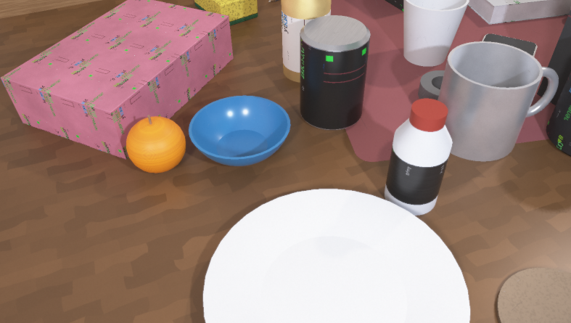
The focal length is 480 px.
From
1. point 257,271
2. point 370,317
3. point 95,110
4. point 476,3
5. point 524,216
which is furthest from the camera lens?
point 476,3

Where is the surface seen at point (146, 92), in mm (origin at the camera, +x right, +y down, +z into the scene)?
(-151, -75, 522)

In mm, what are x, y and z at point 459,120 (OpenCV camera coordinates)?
(179, -42, 490)

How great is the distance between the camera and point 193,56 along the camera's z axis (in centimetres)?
58.3

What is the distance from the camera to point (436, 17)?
59.0 centimetres

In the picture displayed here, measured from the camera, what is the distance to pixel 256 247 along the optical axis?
0.420 m

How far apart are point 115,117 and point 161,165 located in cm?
6.9

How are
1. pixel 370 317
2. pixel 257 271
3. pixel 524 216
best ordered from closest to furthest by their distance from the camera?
pixel 370 317 < pixel 257 271 < pixel 524 216

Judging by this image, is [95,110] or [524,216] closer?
[524,216]

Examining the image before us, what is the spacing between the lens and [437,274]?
0.392 m

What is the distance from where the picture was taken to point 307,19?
56.6cm

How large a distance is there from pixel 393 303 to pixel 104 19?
0.504 metres

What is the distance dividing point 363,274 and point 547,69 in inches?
11.52

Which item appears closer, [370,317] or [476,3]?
[370,317]

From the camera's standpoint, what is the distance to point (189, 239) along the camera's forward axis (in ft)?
1.451

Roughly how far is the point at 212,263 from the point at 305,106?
0.734ft

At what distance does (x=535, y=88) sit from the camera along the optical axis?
1.513 ft

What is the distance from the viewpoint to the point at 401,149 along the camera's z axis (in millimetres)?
416

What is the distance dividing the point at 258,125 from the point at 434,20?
259 mm

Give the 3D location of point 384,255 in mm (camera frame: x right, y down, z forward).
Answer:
(87, 82, 419)

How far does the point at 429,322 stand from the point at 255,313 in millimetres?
134

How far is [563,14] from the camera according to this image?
29.47 inches
